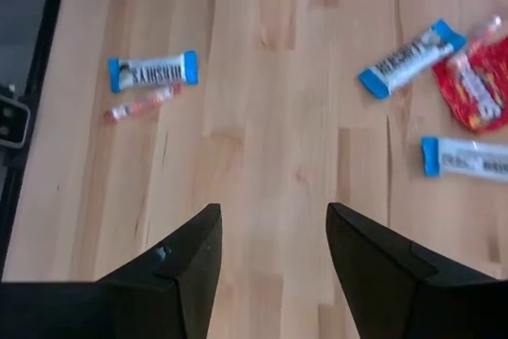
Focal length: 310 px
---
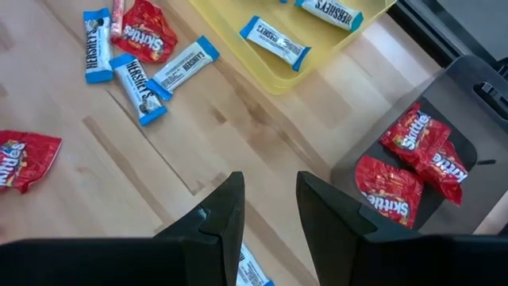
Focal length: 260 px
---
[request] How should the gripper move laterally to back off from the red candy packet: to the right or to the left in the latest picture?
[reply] right
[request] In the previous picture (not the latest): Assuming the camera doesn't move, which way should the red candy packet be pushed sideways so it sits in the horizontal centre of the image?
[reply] left
